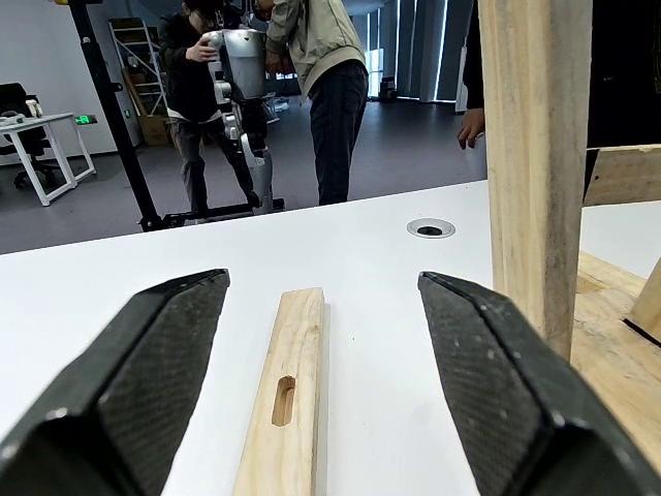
Query: The spot at pixel (627, 342) and the spot at pixel (365, 216): distance (inches)?
Result: 12.2 in.
Query: The spot at pixel (553, 124) and the spot at pixel (597, 187): distance (inches)?
Result: 2.0 in.
Query: The spot at pixel (401, 422) and the spot at pixel (54, 316): distance (inches)?
Result: 12.6 in.
Query: In this picture, how far from the camera is the spot at pixel (401, 422) (inches)?
Result: 7.3 in.
Query: Give me the depth of the spot at pixel (54, 316). Answer in inches.
Result: 11.5 in.
